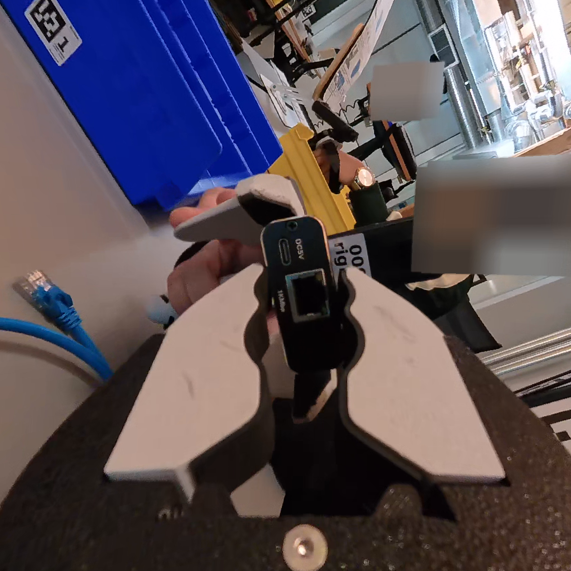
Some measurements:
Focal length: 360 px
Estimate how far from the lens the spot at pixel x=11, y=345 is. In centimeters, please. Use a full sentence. The spot at pixel x=11, y=345 has a depth from the camera of 19.4 cm.
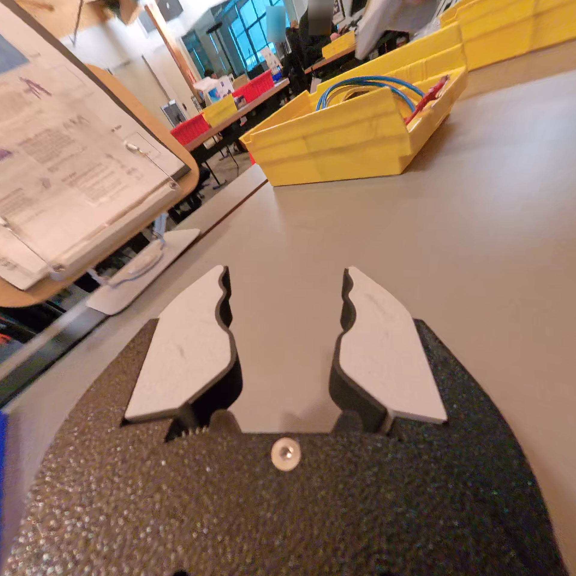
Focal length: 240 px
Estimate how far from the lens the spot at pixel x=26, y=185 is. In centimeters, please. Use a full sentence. The spot at pixel x=26, y=185 has a depth from the camera of 31.1 cm.
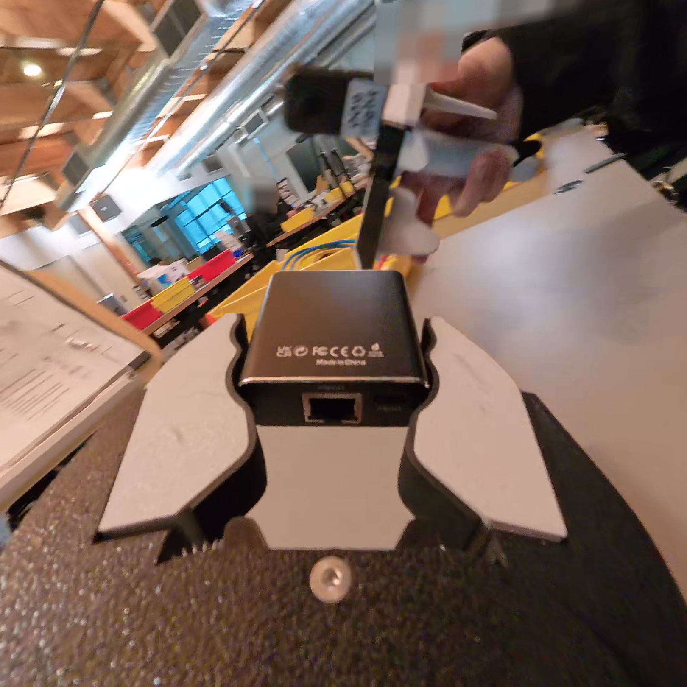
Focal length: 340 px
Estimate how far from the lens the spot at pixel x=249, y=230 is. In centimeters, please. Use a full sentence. The spot at pixel x=249, y=230 has a depth from the camera of 395.4 cm.
